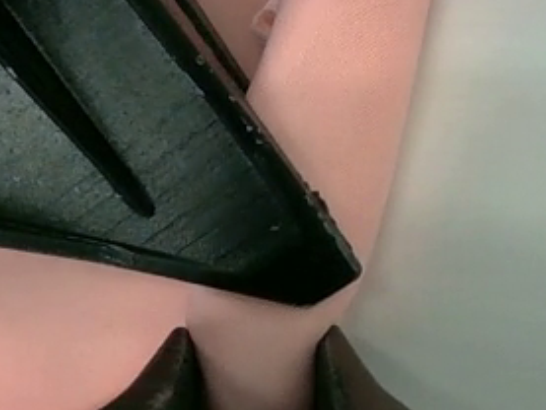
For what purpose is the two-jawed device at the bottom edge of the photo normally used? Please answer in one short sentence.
It is used to grasp and hold objects.

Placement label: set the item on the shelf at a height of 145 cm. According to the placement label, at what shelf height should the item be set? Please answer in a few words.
145 cm

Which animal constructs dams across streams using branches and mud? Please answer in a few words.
The beaver

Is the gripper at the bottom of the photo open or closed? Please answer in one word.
Open

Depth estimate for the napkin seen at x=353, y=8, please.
14.1 centimetres

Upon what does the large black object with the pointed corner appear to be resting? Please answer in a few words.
On the pink fabric

